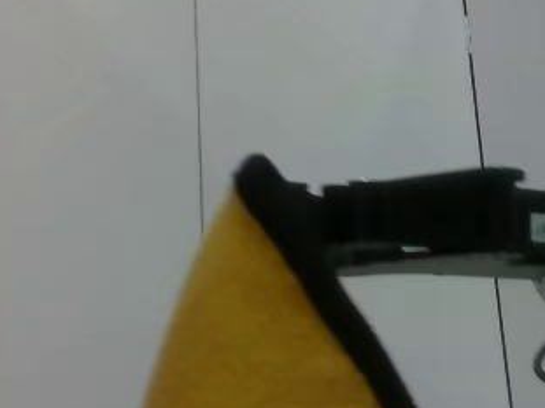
Distance of the spot at pixel <219, 93> relative to the spot at pixel <93, 128> (inches)?
Answer: 4.8 inches.
What distance is the spot at pixel <219, 93> from the camera at (inches)?
Answer: 28.8 inches.
What's the camera depth reading for the spot at pixel <93, 128> (inches)?
Answer: 24.9 inches.
Is it the case that the spot at pixel <481, 359> is closer to the camera than the spot at pixel <2, 398>? Answer yes or no.
Answer: No.
